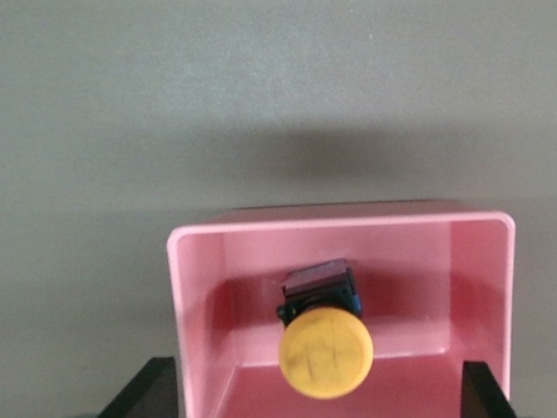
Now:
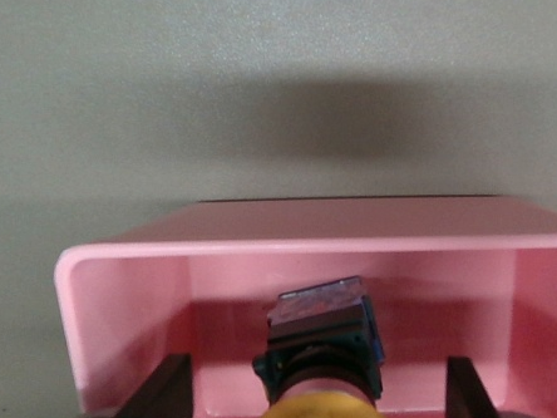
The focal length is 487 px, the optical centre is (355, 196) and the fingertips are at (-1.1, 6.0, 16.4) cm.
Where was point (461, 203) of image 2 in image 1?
[408, 204]
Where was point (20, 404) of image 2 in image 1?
[96, 363]
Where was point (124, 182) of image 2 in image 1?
[180, 197]
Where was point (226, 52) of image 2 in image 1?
[251, 108]
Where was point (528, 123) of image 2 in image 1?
[453, 151]
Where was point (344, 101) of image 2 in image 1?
[330, 138]
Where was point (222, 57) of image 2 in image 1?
[248, 111]
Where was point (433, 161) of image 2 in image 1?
[391, 178]
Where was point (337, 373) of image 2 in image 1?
[333, 306]
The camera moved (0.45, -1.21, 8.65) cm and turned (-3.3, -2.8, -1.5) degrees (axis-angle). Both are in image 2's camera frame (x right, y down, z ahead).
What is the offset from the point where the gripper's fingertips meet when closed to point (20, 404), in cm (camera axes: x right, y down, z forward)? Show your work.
In image 1: (96, 363)
Lens distortion: small
Without the rotation = (96, 363) rotated by (3.3, 2.8, 1.5) degrees = (126, 322)
Parallax in x = 126 - 20 = 106 px
Pixels from centre = 126 - 355 = -229 px
Depth = (focal length × move right - pixels from centre × move ahead) / parallax = (487 × 0.45 - (-229) × 8.65) / 106 = (219.15 - (-1980.85)) / 106 = 2200 / 106 = 20.8 cm
Right of the camera ≈ -14.5 cm
Down from the camera ≈ 9.0 cm
From the fingertips = (right, down, depth) - fingertips = (-14.5, 9.0, 20.8) - (-1.1, 6.0, 16.4) = (-13.4, 3.0, 4.4) cm
If I closed now, would that point be between the fingertips? no
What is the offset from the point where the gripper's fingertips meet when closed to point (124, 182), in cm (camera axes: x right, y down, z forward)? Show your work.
In image 1: (180, 197)
Lens distortion: small
Without the rotation = (180, 197) rotated by (3.3, 2.8, 1.5) degrees = (207, 165)
Parallax in x = 207 - 124 = 83 px
Pixels from centre = 207 - 355 = -148 px
Depth = (focal length × move right - pixels from centre × move ahead) / parallax = (487 × 0.45 - (-148) × 8.65) / 83 = (219.15 - (-1280.2)) / 83 = 1499.35 / 83 = 18.1 cm
Right of the camera = (x - centre x) × depth / focal length = (124 - 355) × 18.1 / 487 = -8.6 cm
Down from the camera = (y - centre y) × depth / focal length = (182 - 196) × 18.1 / 487 = -0.5 cm
From the fingertips = (right, down, depth) - fingertips = (-8.6, -0.5, 18.1) - (-1.1, 6.0, 16.4) = (-7.5, -6.5, 1.7) cm
If I closed now, would that point be between the fingertips? no
